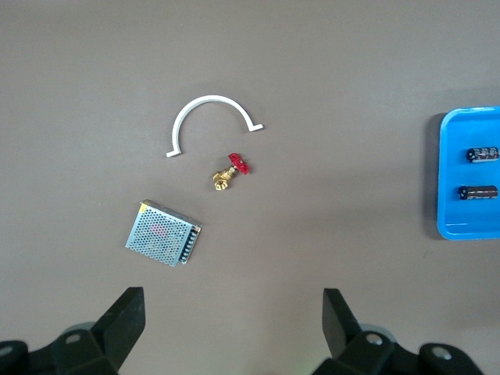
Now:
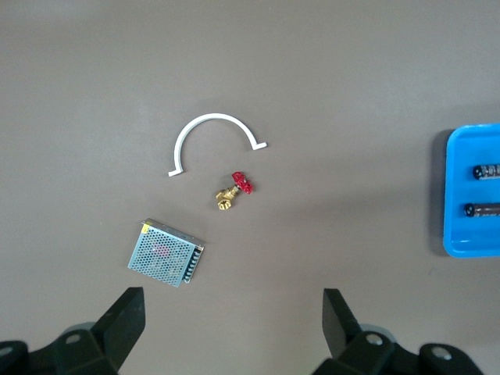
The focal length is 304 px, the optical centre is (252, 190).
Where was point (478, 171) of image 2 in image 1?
[471, 154]
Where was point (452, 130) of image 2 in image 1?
[446, 113]
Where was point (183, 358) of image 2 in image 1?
[180, 339]
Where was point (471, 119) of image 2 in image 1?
[464, 103]
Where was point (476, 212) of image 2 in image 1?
[470, 194]
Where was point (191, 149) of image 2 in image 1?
[188, 131]
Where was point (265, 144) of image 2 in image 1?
[261, 125]
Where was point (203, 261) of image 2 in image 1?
[200, 242]
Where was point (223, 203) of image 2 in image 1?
[220, 184]
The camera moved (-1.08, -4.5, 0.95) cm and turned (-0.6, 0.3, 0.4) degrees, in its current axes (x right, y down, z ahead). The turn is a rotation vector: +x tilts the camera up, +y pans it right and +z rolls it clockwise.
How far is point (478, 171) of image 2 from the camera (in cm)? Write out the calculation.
Match in image 1: (471, 154)
Lens distortion: small
With the camera's turn undone = (471, 154) rotated by (0.6, -0.3, -0.4) degrees = (469, 149)
Shift in y = 149 - 171 = -22 px
Pixels from centre = 149 - 190 = -41 px
Depth = (focal length * move down - pixels from centre * move ahead) / shift = (304 * (-4.5) - (-41) * 0.95) / (-22) = (-1368 - (-38.95)) / (-22) = -1329.05 / (-22) = 60.4 cm
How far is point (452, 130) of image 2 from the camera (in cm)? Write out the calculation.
Match in image 1: (446, 113)
Lens distortion: small
With the camera's turn undone = (446, 113) rotated by (0.6, -0.3, -0.4) degrees = (444, 109)
Shift in y = 109 - 130 = -21 px
Pixels from centre = 109 - 190 = -81 px
Depth = (focal length * move down - pixels from centre * move ahead) / shift = (304 * (-4.5) - (-81) * 0.95) / (-21) = (-1368 - (-76.95)) / (-21) = -1291.05 / (-21) = 61.5 cm
